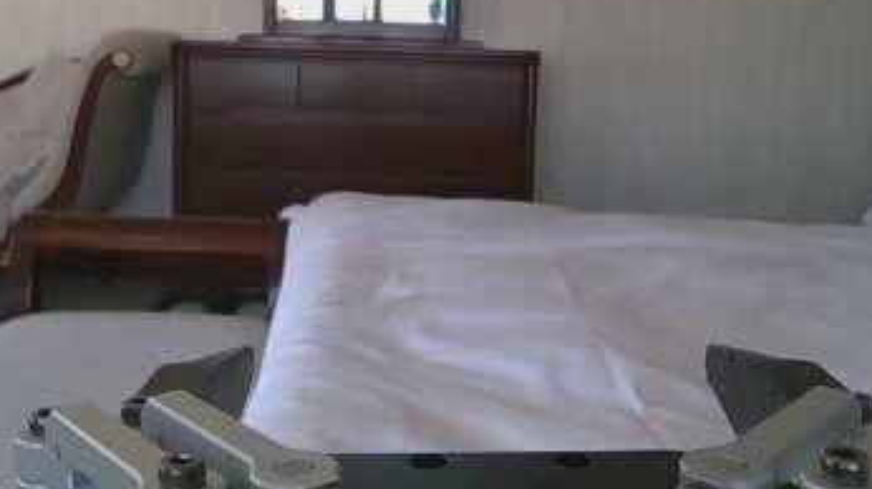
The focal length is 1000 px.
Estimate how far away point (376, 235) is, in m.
1.389
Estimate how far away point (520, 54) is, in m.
3.094
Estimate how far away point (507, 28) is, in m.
3.561
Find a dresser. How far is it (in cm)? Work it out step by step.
Pixel: (286, 119)
Opposite edges: (175, 127), (533, 127)
Size in the image = 533 - 175 = 358 px
Real size ≈ 111.1 cm
Distance from the camera = focal length × real size / size in the image = 1000 × 111.1 / 358 = 310.3 cm
